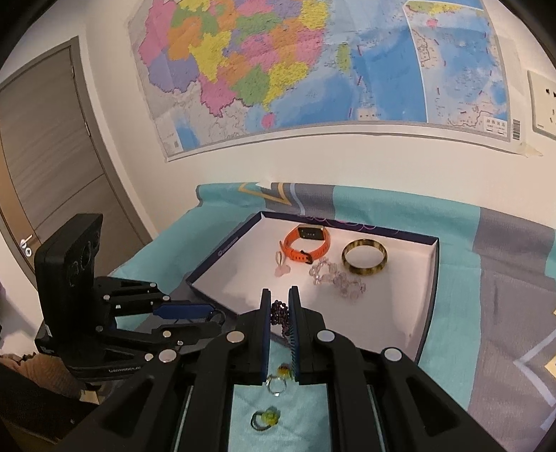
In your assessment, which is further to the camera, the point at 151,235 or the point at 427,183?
the point at 151,235

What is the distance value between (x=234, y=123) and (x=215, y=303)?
1.212 ft

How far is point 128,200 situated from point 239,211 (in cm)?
113.5

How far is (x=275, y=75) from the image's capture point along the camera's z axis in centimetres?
31.3

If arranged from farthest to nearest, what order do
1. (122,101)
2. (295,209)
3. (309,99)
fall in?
1. (122,101)
2. (295,209)
3. (309,99)

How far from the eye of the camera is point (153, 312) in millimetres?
168

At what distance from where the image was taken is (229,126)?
44.5 centimetres

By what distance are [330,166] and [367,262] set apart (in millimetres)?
184

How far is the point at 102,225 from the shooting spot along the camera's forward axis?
1062mm

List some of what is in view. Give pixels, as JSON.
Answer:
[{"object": "bracelet", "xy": [278, 313]}]

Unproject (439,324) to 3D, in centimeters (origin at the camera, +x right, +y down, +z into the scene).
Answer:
(16.8, 9.8, 16.2)

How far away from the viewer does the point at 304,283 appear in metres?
0.267

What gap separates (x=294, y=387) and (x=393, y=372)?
0.152 meters

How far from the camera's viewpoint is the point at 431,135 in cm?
22.9

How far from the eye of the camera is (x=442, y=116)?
20.4cm

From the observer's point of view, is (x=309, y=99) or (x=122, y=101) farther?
(x=122, y=101)

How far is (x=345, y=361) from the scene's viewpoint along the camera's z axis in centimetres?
5.8

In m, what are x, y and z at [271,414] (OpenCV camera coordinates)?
(-0.006, 0.163, 0.138)
